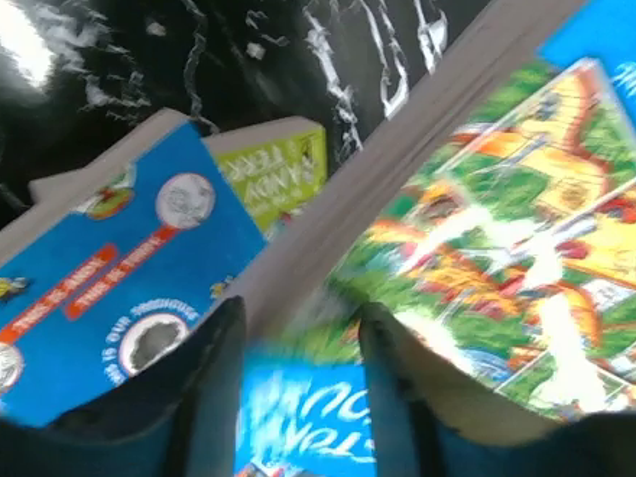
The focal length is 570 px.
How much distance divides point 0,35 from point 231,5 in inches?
3.74

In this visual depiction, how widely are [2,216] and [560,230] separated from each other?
0.20 meters

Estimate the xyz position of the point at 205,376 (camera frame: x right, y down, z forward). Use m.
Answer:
(-0.018, 0.023, 0.092)

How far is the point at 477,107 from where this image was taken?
0.408 feet

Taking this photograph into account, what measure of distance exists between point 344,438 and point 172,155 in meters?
0.12

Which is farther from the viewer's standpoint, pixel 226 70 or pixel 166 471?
pixel 226 70

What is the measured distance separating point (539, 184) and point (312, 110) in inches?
6.97

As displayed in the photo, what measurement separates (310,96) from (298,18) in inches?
1.53

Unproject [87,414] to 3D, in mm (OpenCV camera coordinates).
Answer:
(-31, 23, 74)

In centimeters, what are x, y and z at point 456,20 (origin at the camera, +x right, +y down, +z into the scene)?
(8.2, -13.0, 33.5)

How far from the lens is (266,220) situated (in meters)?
0.27

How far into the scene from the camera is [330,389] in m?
0.16

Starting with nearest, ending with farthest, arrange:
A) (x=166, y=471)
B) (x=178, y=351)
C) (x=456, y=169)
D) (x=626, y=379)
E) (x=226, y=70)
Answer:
1. (x=166, y=471)
2. (x=178, y=351)
3. (x=456, y=169)
4. (x=626, y=379)
5. (x=226, y=70)

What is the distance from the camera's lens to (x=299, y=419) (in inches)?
6.38

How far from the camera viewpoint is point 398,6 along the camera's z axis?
30.5 cm

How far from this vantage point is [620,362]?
17.6 centimetres

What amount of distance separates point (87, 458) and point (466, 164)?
108 millimetres

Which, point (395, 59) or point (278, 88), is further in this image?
point (395, 59)

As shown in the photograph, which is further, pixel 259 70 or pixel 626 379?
pixel 259 70

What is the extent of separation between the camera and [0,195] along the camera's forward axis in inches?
8.63

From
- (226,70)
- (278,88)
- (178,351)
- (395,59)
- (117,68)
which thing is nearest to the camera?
(178,351)

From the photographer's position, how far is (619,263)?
0.504ft

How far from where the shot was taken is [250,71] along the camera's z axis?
0.27m
